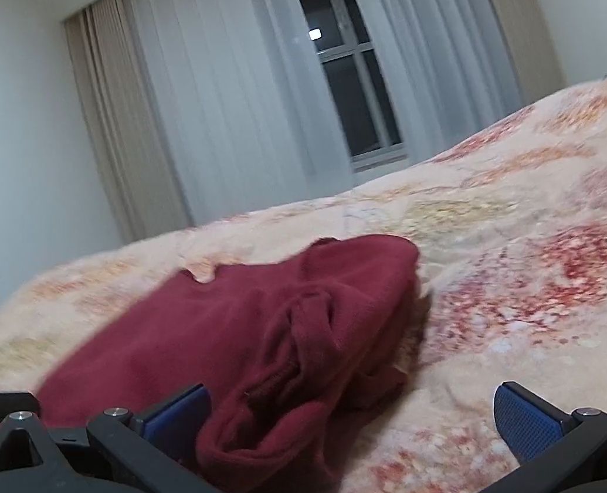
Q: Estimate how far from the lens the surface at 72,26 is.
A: 2.70 m
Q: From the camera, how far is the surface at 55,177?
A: 2.37 m
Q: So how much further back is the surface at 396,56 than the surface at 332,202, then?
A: 1.86 m
